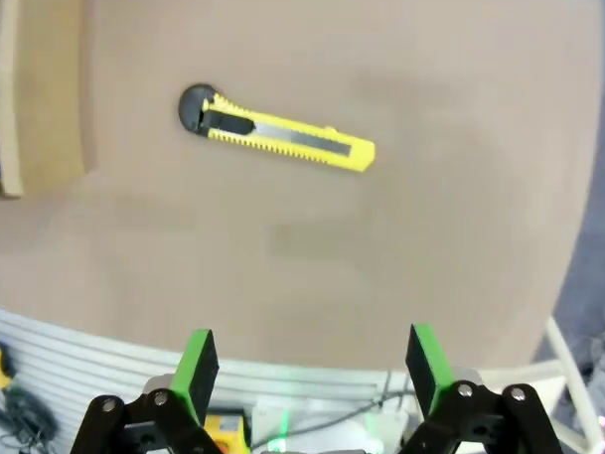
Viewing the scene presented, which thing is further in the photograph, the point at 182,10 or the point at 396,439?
the point at 396,439

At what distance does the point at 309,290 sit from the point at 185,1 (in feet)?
0.836

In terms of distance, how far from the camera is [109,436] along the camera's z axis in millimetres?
76

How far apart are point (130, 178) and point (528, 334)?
1.327 ft

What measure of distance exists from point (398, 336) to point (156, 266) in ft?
0.735

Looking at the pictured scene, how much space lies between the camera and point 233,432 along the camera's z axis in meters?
0.464

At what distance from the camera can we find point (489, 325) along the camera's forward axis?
30.5cm

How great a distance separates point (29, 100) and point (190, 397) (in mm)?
227

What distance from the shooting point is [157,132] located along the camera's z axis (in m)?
0.260

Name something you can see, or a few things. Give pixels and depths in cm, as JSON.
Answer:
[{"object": "knife", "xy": [276, 137], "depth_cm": 25.5}]

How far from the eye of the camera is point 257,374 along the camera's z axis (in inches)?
19.20

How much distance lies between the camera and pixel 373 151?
0.254 metres

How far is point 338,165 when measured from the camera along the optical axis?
25.8 centimetres

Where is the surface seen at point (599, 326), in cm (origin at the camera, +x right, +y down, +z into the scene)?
(148.0, 49.3, 130.5)

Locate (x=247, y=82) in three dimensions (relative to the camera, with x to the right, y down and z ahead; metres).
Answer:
(-0.040, -0.106, 0.249)

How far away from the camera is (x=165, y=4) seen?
22.9 cm

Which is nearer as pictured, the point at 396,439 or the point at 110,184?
the point at 110,184

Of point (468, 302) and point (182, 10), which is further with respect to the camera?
point (468, 302)
